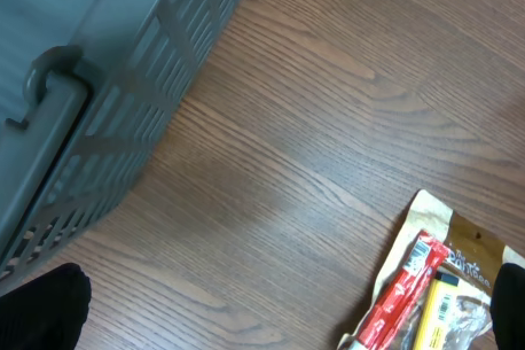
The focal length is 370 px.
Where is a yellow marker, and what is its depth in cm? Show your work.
Location: (439, 305)
Opposite edges: (423, 313), (449, 321)
Size in the image = √((449 − 423)² + (321 − 313)²) = 27 px
True size ≈ 2.8 cm
Depth = focal length × true size ÷ size in the image = 370 × 2.8 ÷ 27 = 38.4 cm
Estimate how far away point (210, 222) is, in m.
0.38
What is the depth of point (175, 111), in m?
0.38
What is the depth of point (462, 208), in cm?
40.1
